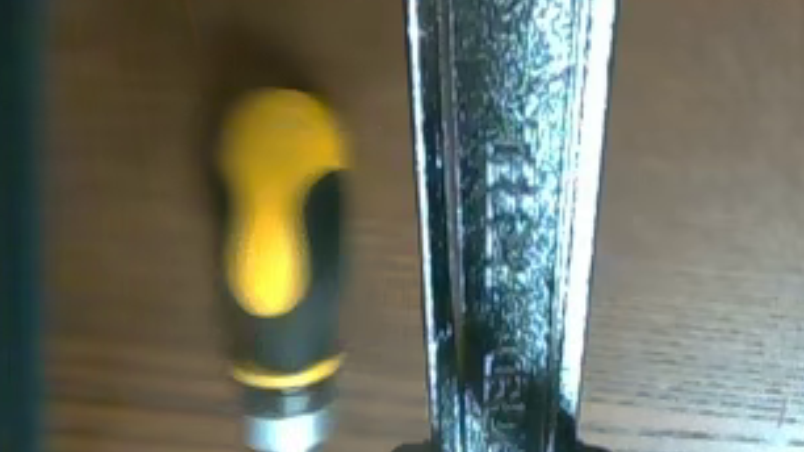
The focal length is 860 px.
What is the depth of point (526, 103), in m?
0.077
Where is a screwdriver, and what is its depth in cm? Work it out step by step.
Position in the image: (282, 153)
Edges: (235, 312), (337, 312)
Size in the image = 337 - 235 = 102 px
True size ≈ 2.3 cm
Distance from the camera = focal length * true size / size in the image = 860 * 2.3 / 102 = 19.4 cm
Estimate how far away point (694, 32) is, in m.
0.203
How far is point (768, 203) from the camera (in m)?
0.212
